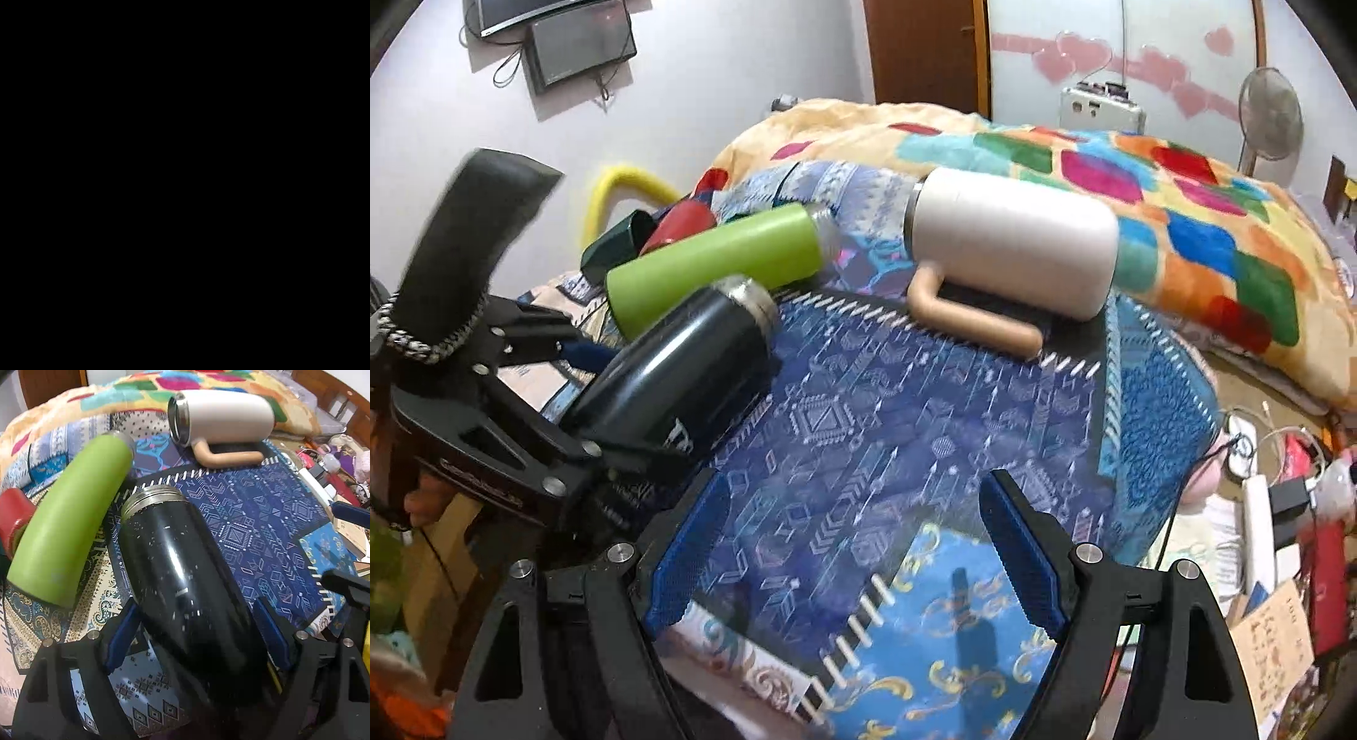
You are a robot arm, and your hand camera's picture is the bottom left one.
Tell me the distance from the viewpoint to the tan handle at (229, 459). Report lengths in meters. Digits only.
0.184
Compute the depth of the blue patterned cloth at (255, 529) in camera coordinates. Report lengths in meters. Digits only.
0.165
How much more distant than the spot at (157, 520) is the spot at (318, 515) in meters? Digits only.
0.081
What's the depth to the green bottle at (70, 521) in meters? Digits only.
0.108
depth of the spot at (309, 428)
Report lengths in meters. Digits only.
0.505
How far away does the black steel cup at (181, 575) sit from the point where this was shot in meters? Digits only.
0.086
